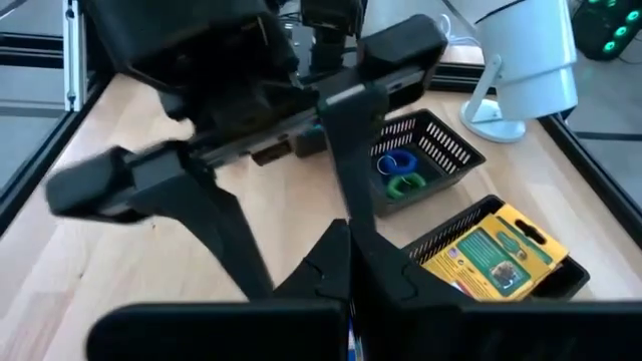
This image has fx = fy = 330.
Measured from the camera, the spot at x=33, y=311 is 28.1 centimetres away.
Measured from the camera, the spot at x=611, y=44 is 265.9 centimetres away.
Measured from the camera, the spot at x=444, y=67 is 61.3 centimetres away.
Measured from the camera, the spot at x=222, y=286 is 31.2 centimetres away.
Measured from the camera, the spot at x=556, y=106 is 42.7 centimetres away.
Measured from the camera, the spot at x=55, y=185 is 13.2 centimetres away.
